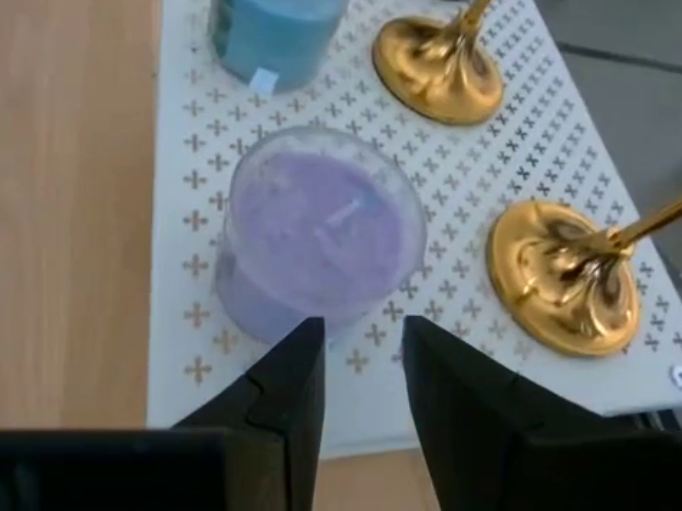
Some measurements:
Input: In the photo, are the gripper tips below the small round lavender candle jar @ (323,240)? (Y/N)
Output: Y
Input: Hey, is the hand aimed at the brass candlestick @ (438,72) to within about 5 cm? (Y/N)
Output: N
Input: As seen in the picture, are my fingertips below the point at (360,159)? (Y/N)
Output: Y
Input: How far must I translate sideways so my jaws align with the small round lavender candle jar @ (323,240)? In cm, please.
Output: Left: 0.9 cm
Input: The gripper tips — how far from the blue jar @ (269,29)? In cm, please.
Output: 11.2 cm
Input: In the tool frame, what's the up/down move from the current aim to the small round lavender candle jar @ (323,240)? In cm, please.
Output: Up: 2.0 cm
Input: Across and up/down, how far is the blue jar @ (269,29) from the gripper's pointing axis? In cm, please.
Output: Left: 2.7 cm / up: 7.3 cm
